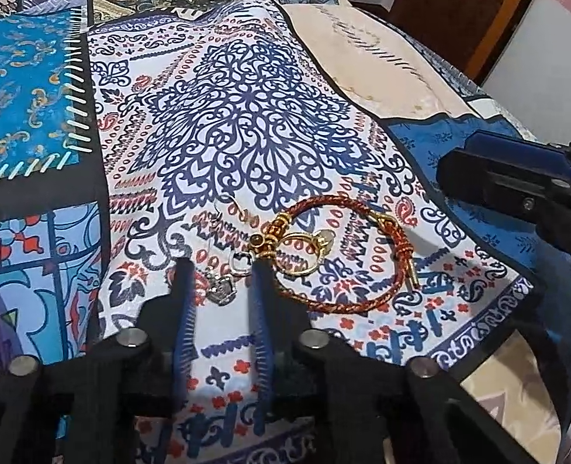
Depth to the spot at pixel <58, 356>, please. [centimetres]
About 12.3 centimetres.
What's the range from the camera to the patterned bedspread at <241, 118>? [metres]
About 0.165 metres.
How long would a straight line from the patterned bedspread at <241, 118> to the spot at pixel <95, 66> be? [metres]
About 0.134 metres.
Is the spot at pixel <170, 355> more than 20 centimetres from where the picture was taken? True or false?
False.
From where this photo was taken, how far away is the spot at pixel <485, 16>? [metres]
About 1.292 metres.
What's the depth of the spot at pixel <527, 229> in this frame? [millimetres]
About 168 millimetres.
